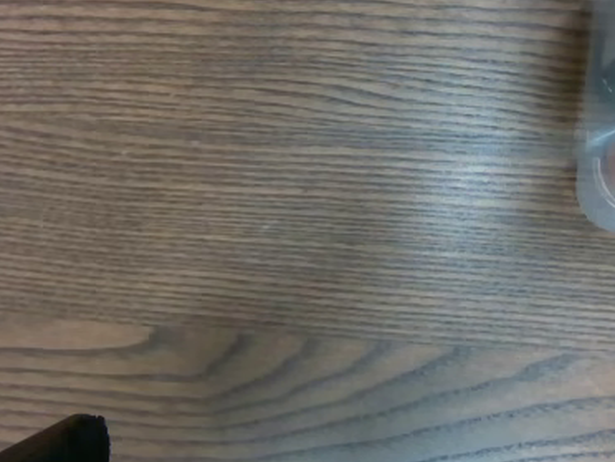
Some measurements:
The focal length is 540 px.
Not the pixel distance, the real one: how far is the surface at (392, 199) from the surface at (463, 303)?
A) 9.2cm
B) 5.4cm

B) 5.4cm

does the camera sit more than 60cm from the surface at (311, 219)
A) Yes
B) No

B) No

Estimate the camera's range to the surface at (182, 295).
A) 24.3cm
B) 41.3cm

A) 24.3cm

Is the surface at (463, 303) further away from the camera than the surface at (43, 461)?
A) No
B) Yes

B) Yes

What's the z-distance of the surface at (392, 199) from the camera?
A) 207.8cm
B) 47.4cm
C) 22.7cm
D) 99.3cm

C) 22.7cm

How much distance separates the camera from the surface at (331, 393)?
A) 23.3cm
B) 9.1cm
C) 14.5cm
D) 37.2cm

A) 23.3cm

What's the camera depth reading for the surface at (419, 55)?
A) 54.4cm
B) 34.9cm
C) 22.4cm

C) 22.4cm

